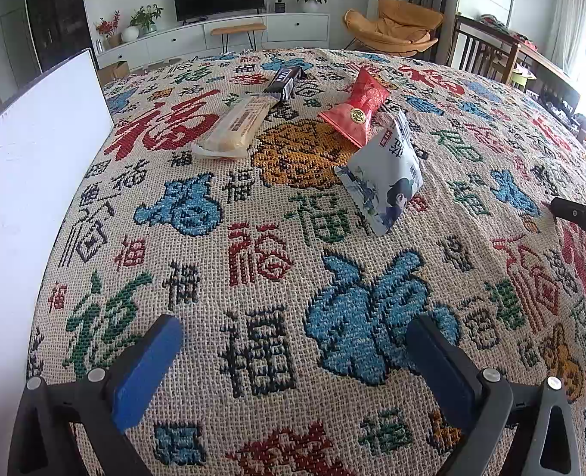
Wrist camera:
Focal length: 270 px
Measured point to point, the patterned woven cloth seen at (271,273) and the TV cabinet seen at (192,38) are 2.66 meters apart.
Going straight from the red packet seen at (356,112) to the dark bar seen at (284,81) covers 0.10 meters.
The depth of the patterned woven cloth seen at (271,273) is 0.13 meters.
The white-and-blue cartoon packet seen at (388,180) appears at a camera distance of 0.13 meters.
The camera sees the long beige biscuit pack seen at (237,126) at a depth of 0.18 meters.
Comparing the TV cabinet seen at (192,38) and the red packet seen at (356,112), the smaller distance from the camera belongs to the red packet.
Along the camera's viewing axis, the orange chair seen at (396,28) is 1.52 meters out.
